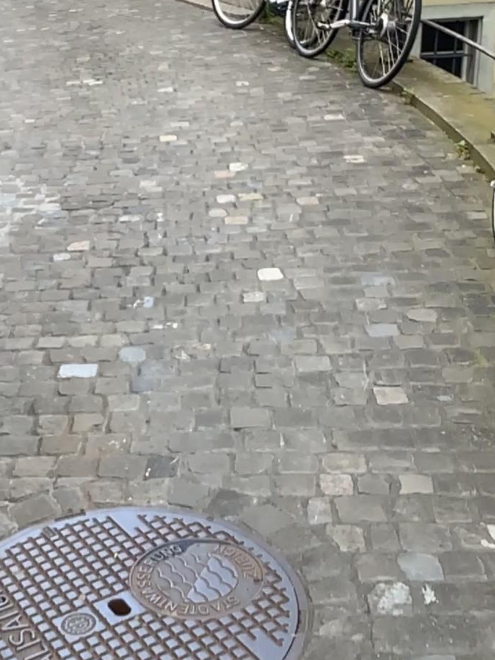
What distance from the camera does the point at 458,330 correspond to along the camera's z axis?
3466 mm

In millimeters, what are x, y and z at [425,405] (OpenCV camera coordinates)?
(449, 189, 3032)

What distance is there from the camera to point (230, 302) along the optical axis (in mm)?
3715

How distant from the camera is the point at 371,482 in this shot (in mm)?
2701

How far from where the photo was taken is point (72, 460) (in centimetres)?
282

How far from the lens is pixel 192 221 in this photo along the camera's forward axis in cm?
446

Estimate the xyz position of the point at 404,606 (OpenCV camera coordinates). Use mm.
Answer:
(290, 516, 2287)

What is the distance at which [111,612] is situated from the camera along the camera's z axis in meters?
2.29

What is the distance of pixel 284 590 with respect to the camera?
92.0 inches

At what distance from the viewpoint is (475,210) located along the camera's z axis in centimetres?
444

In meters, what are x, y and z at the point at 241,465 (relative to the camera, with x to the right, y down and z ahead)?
(-0.02, 0.32, 2.79)

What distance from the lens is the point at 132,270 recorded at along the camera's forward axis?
401 cm
